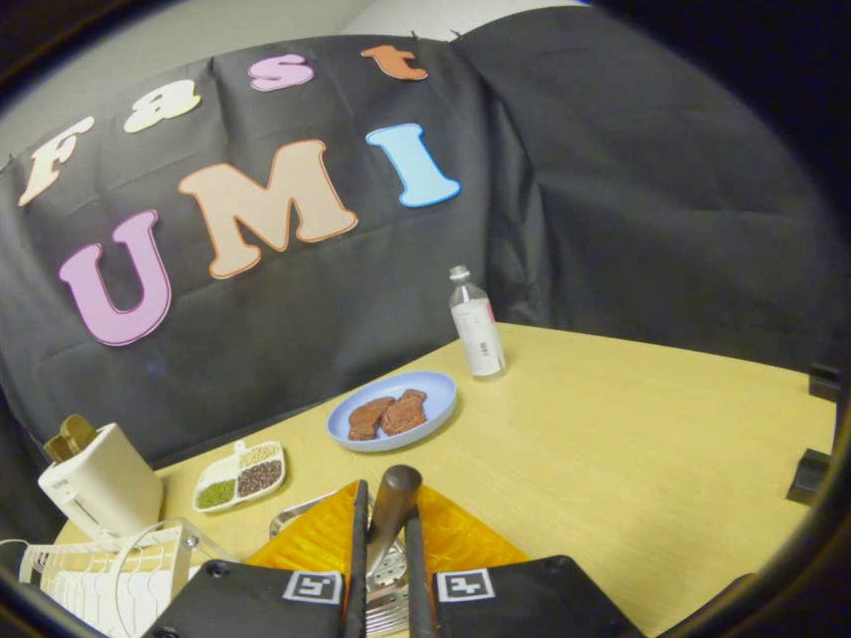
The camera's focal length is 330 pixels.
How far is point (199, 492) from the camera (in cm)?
39.6
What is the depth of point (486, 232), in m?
0.791
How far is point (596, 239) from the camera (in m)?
0.780
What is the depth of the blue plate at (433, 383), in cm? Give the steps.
True size ≈ 20.6 cm
Edges: (329, 433), (456, 391)
Size in pixels = √((456 - 329)² + (433 - 391)²) = 134 px
Distance from the camera = focal length · true size / size in pixels = 330 · 20.6 / 134 = 50.7 cm
